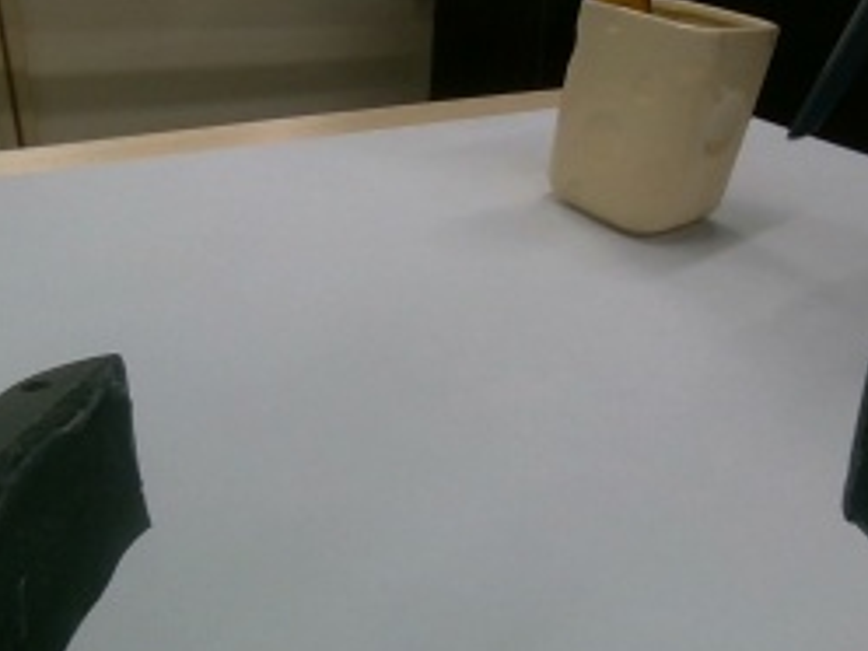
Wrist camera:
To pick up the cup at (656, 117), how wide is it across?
9.7cm
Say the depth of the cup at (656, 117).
37.1cm
